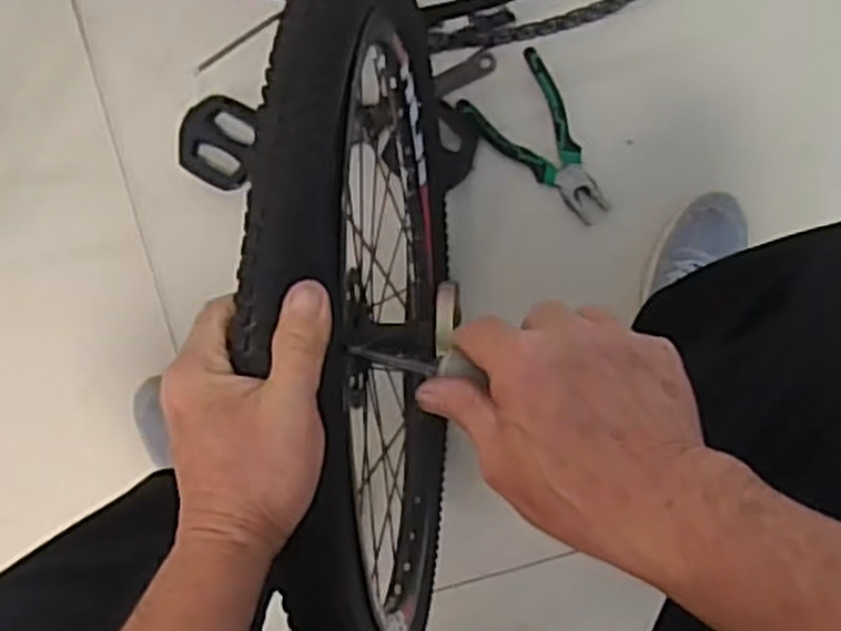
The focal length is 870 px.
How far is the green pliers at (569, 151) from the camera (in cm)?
90.8
